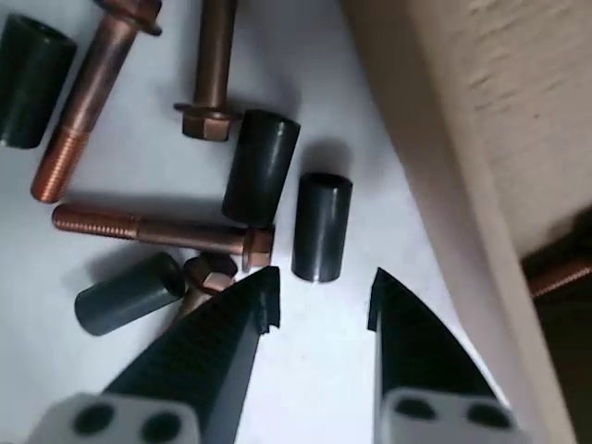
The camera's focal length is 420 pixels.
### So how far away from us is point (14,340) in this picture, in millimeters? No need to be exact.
160 millimetres

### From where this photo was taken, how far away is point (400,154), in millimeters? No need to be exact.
135 millimetres

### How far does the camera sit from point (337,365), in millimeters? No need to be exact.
170 millimetres

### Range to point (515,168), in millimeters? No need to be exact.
143 millimetres

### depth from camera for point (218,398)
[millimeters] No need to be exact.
83 millimetres

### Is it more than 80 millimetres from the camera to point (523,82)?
yes

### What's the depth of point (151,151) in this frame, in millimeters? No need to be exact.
136 millimetres

